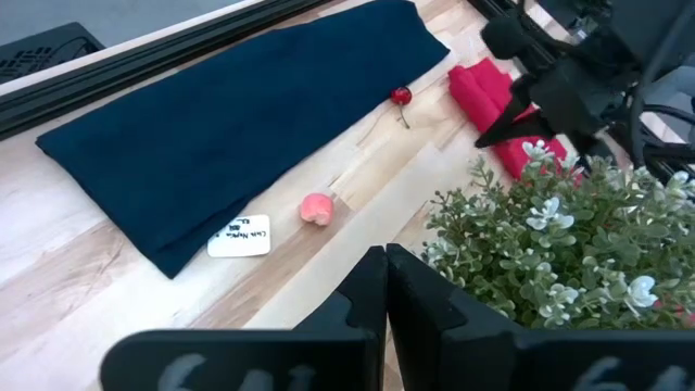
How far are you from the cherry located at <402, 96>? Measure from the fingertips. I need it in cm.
around 35.3 cm
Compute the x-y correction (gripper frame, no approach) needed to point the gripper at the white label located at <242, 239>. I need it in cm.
10.1 cm left, then 7.7 cm down
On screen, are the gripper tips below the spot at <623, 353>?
no
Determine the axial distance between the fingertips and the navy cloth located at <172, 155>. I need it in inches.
around 7.7 in
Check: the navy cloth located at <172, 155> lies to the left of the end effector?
yes
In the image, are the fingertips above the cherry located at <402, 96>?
no
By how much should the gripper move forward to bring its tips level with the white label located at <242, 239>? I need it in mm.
around 168 mm
